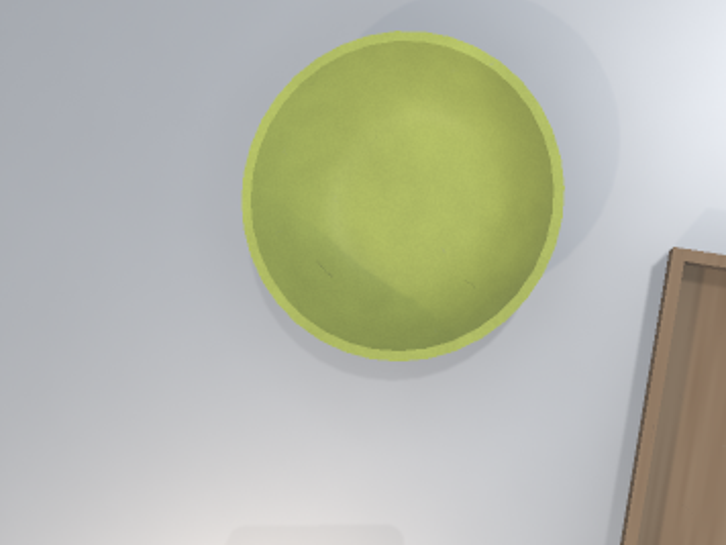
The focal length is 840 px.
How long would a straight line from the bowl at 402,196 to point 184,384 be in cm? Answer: 9.7 cm.
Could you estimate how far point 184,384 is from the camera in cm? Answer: 29.1 cm.
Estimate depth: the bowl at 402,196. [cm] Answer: 26.8 cm.
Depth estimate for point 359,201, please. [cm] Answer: 27.2 cm.
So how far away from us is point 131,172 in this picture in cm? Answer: 30.0 cm.
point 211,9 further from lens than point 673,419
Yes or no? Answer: Yes.
